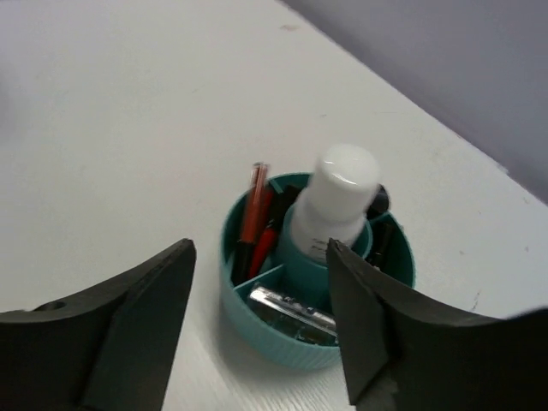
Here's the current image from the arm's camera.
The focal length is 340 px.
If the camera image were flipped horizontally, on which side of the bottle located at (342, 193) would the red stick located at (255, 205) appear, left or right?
right

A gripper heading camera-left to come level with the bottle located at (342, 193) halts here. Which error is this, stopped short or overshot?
overshot

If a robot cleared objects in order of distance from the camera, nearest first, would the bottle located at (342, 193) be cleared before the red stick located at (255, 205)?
yes

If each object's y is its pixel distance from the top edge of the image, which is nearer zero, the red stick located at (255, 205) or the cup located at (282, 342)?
the red stick

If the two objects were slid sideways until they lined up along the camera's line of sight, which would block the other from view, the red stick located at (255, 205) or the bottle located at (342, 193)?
the bottle

